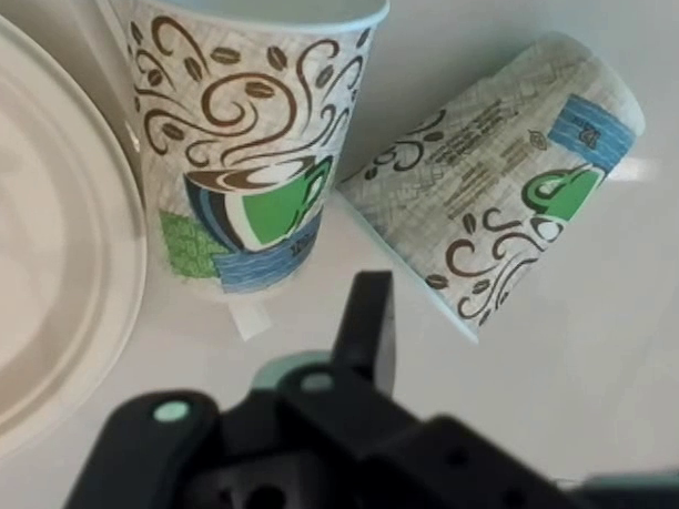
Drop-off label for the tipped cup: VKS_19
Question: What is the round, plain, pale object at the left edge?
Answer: A plate

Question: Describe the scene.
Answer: Two paper cups printed with brown swirls and coffee beans are on a white surface, one upright and one lying on its side. Part of a pale round plate shows at the left. A black gripper reaches in from the bottom.

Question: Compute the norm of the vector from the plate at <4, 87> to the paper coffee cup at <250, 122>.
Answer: 10.9cm.

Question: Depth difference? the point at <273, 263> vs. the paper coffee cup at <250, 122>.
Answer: 4.1cm.

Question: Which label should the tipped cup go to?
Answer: VKS_19

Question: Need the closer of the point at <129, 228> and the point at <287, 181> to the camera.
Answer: The point at <287, 181>.

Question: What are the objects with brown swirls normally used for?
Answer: Holding hot drinks

